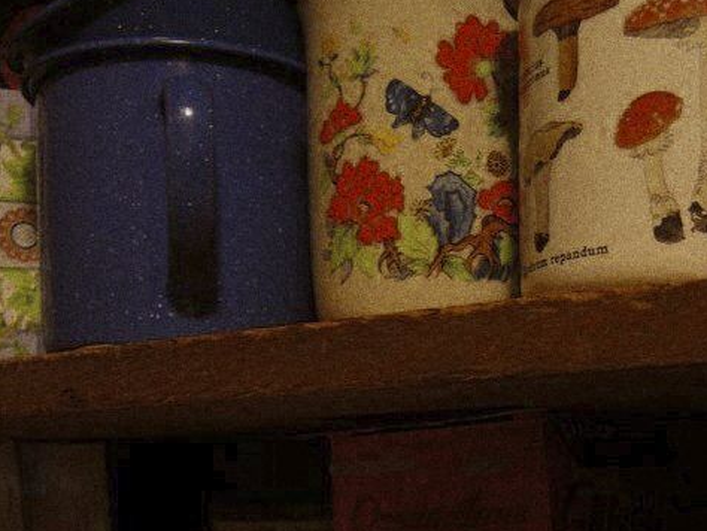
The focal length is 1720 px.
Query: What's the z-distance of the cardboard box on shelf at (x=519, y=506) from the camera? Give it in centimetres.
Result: 62.5
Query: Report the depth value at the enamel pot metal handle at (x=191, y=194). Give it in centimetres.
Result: 58.9
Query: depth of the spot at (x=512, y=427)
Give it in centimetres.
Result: 62.4
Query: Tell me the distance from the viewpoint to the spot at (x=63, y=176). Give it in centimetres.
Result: 60.8
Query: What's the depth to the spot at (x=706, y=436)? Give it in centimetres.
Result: 71.5
